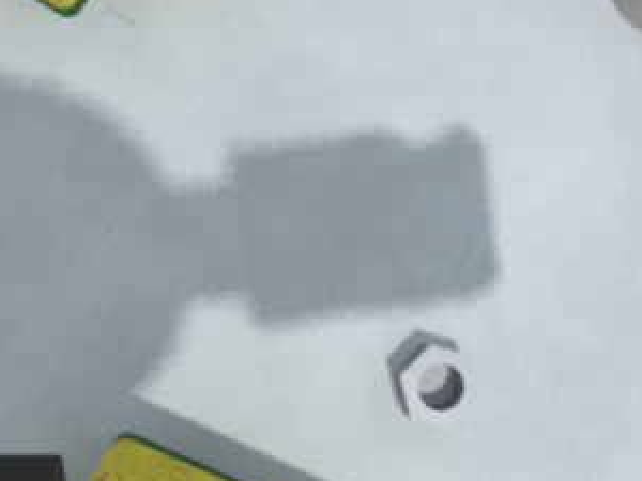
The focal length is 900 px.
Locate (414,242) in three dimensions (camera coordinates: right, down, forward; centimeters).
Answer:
(2.1, 0.0, 20.1)

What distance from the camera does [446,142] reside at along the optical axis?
7.97 inches

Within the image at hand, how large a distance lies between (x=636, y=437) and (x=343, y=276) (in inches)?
3.08

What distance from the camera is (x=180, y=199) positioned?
195 mm

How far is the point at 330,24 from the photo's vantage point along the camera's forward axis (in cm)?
20.0

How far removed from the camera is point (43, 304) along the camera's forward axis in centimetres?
19.1

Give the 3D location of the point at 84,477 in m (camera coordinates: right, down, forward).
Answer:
(-0.048, 0.049, 0.191)

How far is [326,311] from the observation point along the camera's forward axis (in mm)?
198

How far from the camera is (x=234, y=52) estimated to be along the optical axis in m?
0.198

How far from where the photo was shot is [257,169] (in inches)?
7.77

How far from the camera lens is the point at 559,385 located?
8.01 inches

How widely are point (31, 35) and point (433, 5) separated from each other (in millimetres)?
87

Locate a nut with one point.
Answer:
(459, 396)
